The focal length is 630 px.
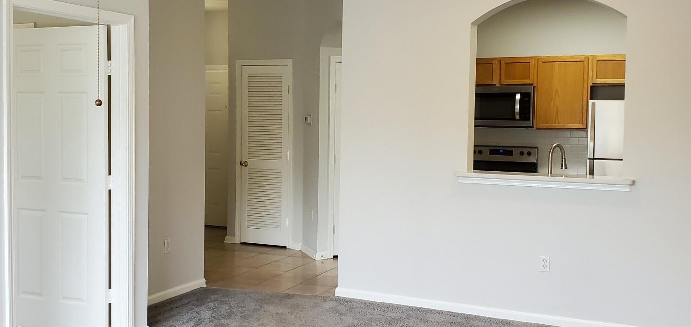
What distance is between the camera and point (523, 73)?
6242mm

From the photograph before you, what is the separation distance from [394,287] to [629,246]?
1633 mm

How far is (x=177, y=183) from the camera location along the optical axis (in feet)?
15.6

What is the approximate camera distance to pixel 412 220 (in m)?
4.58

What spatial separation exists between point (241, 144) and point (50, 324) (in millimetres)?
3215

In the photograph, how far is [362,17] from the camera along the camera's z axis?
15.2 feet

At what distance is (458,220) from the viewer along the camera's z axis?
4436mm

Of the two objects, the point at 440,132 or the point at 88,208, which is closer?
the point at 88,208

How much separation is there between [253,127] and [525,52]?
2924 mm

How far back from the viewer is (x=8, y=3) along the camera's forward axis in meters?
2.91

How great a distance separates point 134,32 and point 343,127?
5.61 feet

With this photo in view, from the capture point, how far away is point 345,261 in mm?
4817

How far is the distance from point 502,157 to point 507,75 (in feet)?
2.81

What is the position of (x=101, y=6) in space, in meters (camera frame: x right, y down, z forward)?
(-1.36, -0.87, 3.45)

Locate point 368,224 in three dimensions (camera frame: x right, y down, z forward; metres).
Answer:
(0.17, 0.46, 4.72)

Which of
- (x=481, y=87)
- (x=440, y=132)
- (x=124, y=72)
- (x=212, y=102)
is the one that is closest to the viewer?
(x=124, y=72)

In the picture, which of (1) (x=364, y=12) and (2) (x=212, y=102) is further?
(2) (x=212, y=102)

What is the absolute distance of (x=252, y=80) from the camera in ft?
21.7

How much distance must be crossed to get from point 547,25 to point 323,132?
2.47 metres

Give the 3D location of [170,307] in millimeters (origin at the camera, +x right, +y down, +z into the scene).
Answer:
(-1248, 1026, 4507)

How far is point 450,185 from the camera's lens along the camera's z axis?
444cm

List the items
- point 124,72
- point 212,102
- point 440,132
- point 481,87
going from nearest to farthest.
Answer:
1. point 124,72
2. point 440,132
3. point 481,87
4. point 212,102

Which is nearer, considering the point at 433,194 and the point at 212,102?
the point at 433,194
